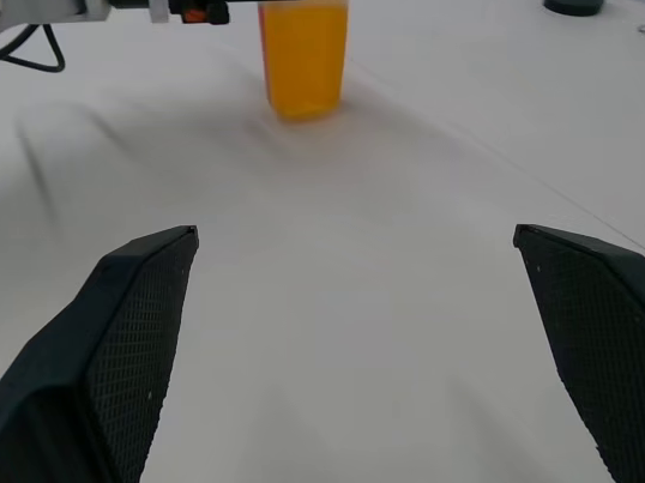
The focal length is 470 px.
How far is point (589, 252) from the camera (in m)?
0.078
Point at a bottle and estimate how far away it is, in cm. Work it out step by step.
Location: (300, 94)
Edges: (259, 15), (348, 12)
Apparent size = √((348 − 259)² + (15 − 12)²) = 89 px
Real size ≈ 6.4 cm
Distance from the camera = focal length × real size / apparent size = 470 × 6.4 / 89 = 33.8 cm
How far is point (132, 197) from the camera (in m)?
0.306
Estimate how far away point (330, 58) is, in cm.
35.3
